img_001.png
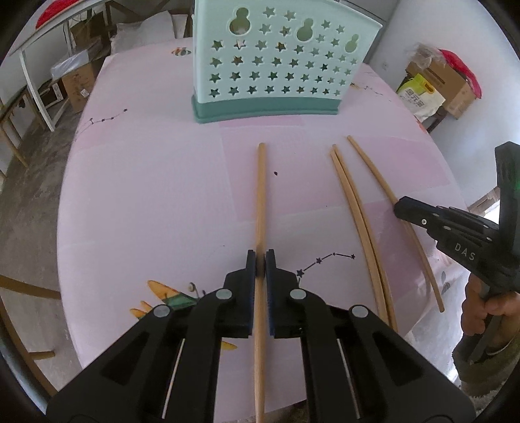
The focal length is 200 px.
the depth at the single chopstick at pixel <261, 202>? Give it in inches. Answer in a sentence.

Measured from the camera, the single chopstick at pixel <261, 202> is 6.0 in away.

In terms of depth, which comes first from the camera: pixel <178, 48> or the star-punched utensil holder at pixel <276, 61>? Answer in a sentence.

Between pixel <178, 48> and the star-punched utensil holder at pixel <276, 61>, the one closer to the camera is the star-punched utensil holder at pixel <276, 61>.

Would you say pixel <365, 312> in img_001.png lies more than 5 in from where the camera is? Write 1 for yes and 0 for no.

0

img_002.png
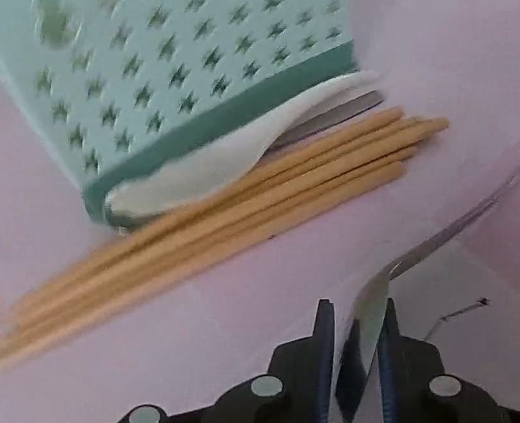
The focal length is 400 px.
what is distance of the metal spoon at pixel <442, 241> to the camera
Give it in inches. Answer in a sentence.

In this image, the depth of the metal spoon at pixel <442, 241> is roughly 6.6 in.

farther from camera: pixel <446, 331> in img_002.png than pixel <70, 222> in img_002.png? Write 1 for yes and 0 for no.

0

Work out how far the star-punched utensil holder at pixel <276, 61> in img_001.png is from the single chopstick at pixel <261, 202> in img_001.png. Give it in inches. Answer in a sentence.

The Euclidean distance from the star-punched utensil holder at pixel <276, 61> in img_001.png to the single chopstick at pixel <261, 202> in img_001.png measures 5.0 in.

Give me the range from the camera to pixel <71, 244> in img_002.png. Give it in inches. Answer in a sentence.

Pixel <71, 244> in img_002.png appears at a camera distance of 8.6 in.

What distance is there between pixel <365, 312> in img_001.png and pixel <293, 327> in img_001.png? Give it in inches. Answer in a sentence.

The real-world distance between pixel <365, 312> in img_001.png and pixel <293, 327> in img_001.png is approximately 1.1 in.

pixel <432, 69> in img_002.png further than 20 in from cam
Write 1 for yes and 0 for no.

0

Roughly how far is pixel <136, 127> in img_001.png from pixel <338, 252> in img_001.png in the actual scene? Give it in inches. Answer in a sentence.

Pixel <136, 127> in img_001.png and pixel <338, 252> in img_001.png are 8.7 in apart.

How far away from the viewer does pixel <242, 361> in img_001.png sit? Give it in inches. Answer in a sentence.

Measured from the camera, pixel <242, 361> in img_001.png is 3.8 in away.

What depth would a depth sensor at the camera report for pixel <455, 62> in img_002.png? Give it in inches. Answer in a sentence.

The camera sees pixel <455, 62> in img_002.png at a depth of 9.8 in.

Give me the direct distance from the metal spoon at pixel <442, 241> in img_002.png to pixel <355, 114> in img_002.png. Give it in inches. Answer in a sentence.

A straight line from the metal spoon at pixel <442, 241> in img_002.png to pixel <355, 114> in img_002.png would be 3.9 in long.

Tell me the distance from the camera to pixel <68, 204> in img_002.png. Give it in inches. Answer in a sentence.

Seen from the camera, pixel <68, 204> in img_002.png lies at a depth of 9.4 in.

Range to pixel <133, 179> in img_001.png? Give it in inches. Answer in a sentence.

The camera depth at pixel <133, 179> in img_001.png is 5.4 in.

